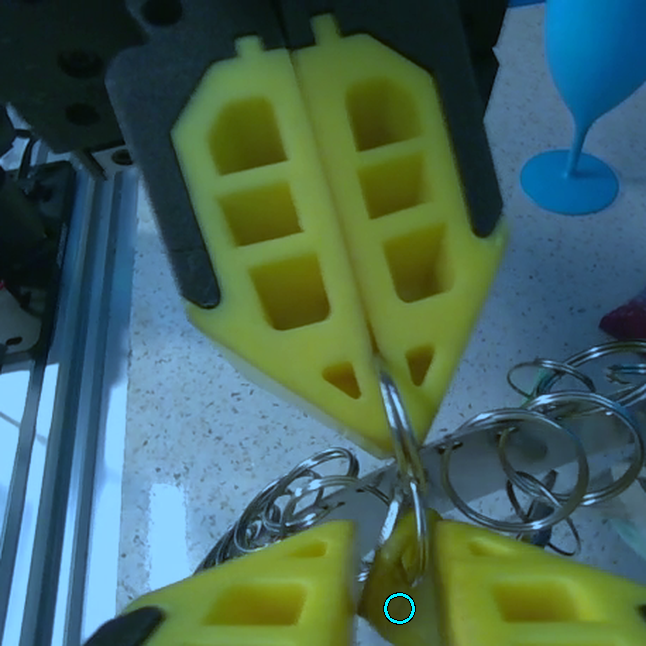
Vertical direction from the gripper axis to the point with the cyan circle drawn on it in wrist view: down
